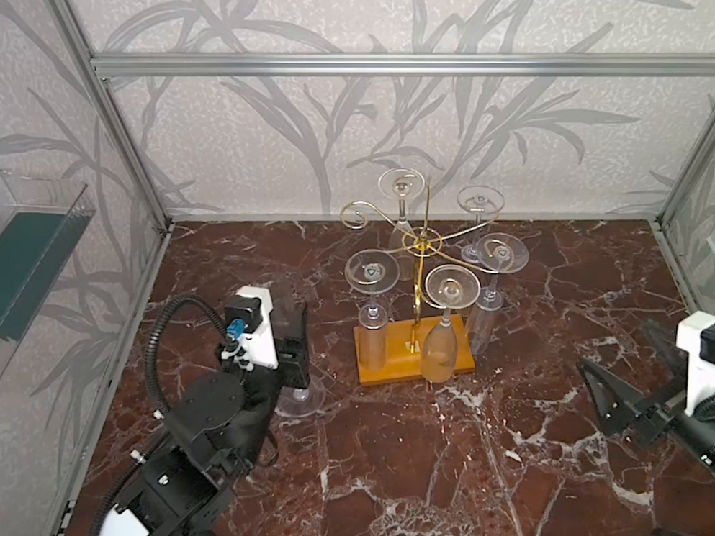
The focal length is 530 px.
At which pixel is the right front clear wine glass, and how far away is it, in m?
(499, 254), 0.720 m
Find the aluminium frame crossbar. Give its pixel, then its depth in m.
(102, 65), 0.953 m
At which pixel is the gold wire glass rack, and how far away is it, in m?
(422, 243), 0.760 m
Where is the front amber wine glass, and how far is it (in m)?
(451, 287), 0.689 m
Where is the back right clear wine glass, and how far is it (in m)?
(477, 201), 0.801 m
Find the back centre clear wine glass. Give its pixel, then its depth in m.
(403, 183), 0.812 m
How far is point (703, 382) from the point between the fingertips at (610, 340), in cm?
11.2
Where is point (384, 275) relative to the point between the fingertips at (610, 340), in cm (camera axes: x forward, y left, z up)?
12.0, 24.8, 6.8
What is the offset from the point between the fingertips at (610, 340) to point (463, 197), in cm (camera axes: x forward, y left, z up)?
22.5, 13.0, 18.5
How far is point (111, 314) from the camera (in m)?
1.08
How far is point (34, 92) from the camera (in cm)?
85.1
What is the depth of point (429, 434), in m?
0.91
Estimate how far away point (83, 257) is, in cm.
98.6
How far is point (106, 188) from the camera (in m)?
1.06
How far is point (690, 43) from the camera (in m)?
0.96
